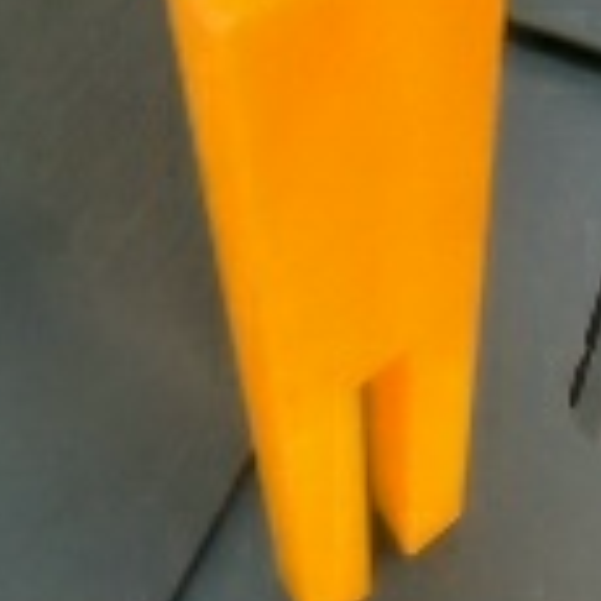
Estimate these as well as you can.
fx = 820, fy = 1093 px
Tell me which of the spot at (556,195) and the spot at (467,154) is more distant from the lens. The spot at (556,195)
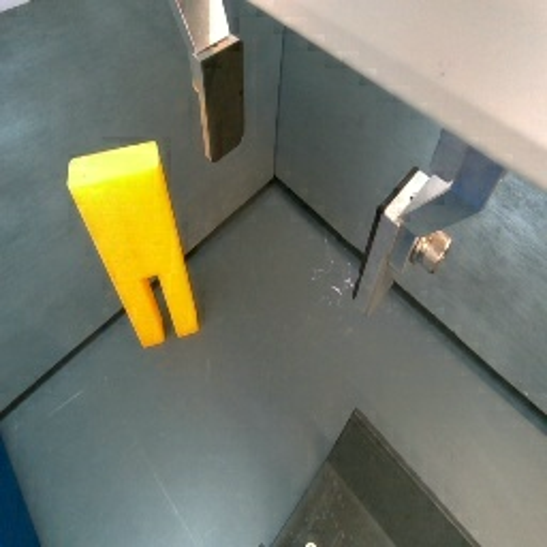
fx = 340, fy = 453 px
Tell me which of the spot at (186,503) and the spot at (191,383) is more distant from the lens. The spot at (191,383)
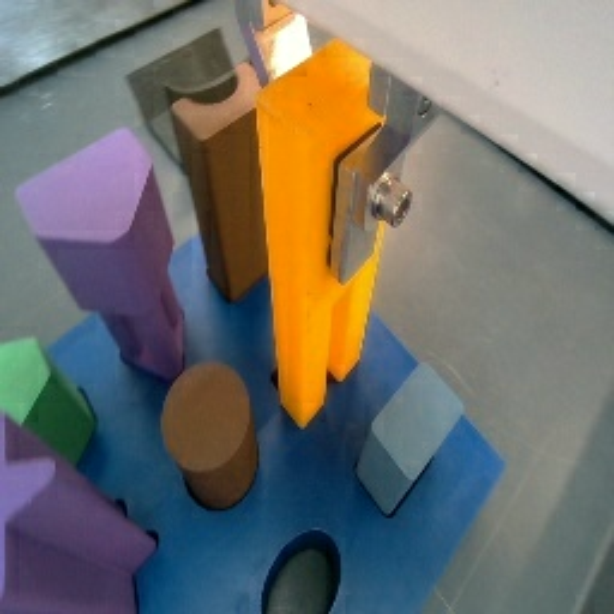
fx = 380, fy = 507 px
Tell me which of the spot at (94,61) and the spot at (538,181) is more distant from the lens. The spot at (94,61)
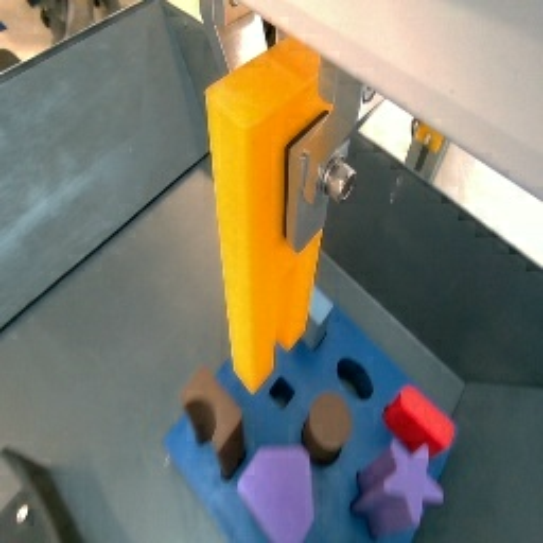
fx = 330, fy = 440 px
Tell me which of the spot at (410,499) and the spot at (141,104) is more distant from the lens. The spot at (141,104)
